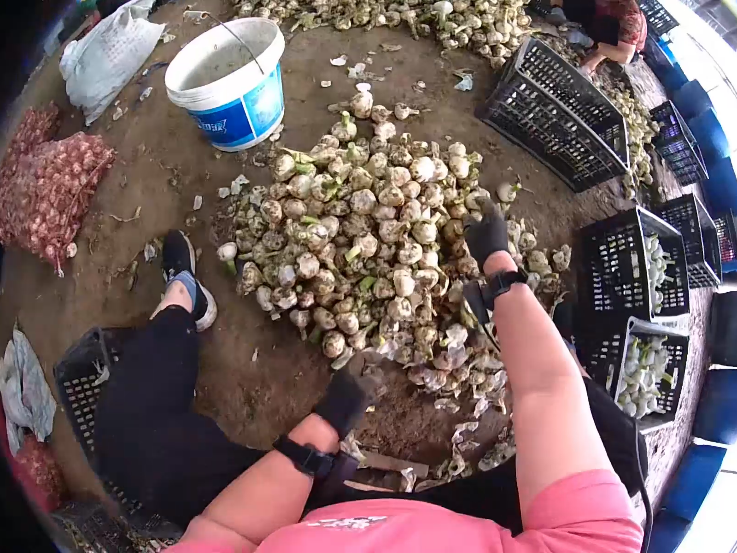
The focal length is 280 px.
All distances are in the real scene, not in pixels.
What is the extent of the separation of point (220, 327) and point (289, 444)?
1.198ft

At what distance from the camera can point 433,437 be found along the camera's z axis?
58.0 cm

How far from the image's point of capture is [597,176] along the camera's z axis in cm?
61.6

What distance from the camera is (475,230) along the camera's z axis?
1.422ft

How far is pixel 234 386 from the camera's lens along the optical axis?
545mm

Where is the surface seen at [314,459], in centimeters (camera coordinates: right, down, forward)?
(-7.0, 21.5, 28.2)

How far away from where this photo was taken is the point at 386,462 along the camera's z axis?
548 millimetres

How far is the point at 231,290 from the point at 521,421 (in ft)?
1.912

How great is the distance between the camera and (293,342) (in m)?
0.581

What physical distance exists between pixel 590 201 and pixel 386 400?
2.899ft

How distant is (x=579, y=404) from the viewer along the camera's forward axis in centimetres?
21.2

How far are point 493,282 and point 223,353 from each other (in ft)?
1.823

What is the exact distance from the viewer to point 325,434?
0.296 m

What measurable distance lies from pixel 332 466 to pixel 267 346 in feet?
1.082

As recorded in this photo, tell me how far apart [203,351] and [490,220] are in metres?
0.636

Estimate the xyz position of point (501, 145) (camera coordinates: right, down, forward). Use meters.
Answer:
(0.363, -0.377, 0.676)

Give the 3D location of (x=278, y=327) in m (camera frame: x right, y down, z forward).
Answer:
(-0.193, 0.105, 0.577)

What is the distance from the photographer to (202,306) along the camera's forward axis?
0.518m
